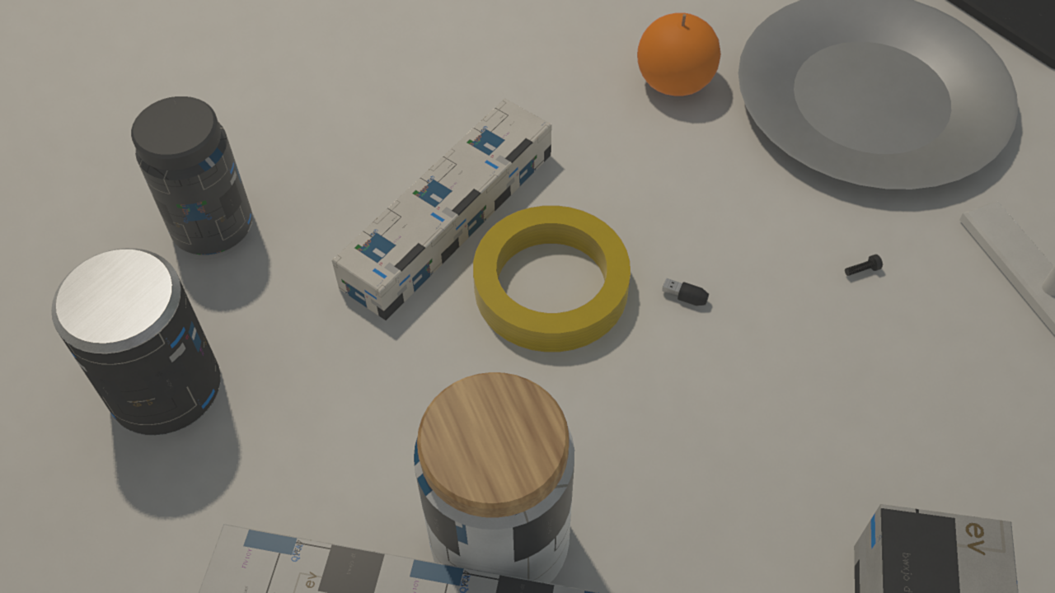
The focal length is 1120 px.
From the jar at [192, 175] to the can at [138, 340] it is 14 cm.
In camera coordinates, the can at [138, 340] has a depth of 63 cm.
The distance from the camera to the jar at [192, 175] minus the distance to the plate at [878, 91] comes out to -16 cm.
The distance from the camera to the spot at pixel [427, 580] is 60 cm.
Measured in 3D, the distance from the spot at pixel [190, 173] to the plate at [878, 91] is 53 cm.
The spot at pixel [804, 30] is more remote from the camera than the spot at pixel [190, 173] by 19 cm.
